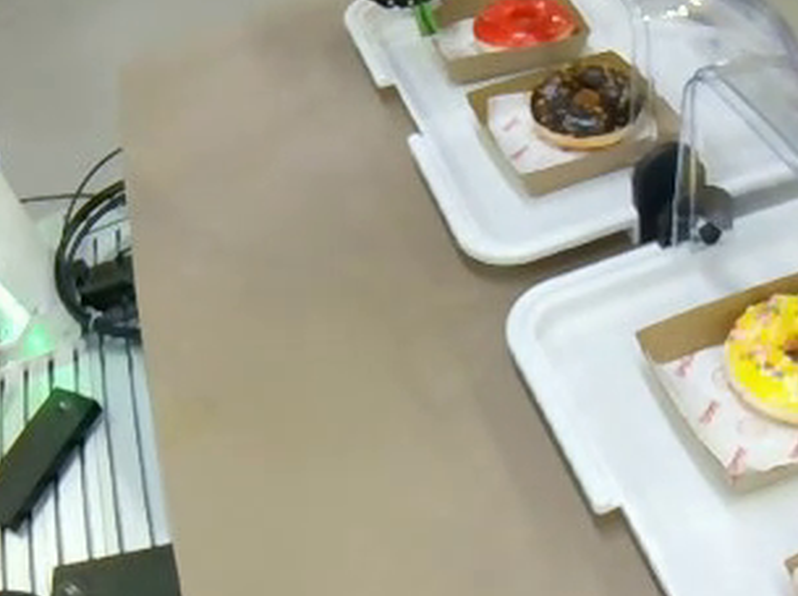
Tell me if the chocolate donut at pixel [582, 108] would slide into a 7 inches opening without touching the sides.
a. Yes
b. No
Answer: a
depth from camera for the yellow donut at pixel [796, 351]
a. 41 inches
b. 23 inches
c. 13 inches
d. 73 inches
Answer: b
